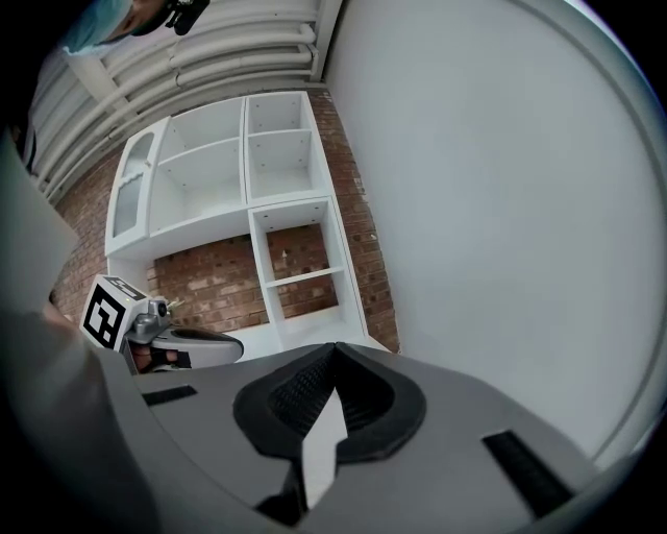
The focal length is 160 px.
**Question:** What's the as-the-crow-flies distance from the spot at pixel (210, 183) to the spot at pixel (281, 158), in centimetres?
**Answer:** The distance is about 40.4 centimetres.

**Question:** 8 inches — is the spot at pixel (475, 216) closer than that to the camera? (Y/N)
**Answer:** N

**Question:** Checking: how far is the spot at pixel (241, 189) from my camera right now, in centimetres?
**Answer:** The camera is 46.3 centimetres from the spot at pixel (241, 189).

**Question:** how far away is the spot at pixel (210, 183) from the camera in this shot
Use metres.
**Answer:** Depth: 0.638 metres.

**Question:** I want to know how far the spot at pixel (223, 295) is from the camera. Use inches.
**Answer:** It's about 27.1 inches away.

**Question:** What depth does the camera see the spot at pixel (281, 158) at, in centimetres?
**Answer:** Roughly 66.0 centimetres.

